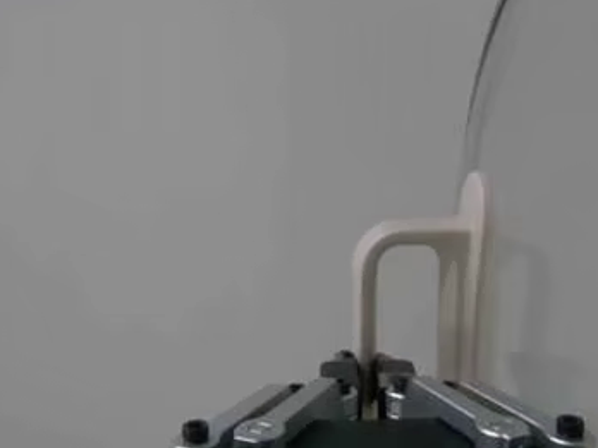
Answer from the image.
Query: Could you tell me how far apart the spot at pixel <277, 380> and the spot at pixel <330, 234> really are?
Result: 16.8 cm
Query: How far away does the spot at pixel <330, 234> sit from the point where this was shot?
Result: 56.5 cm
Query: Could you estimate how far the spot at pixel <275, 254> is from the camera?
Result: 57.8 cm
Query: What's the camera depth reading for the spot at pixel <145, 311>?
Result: 61.3 cm
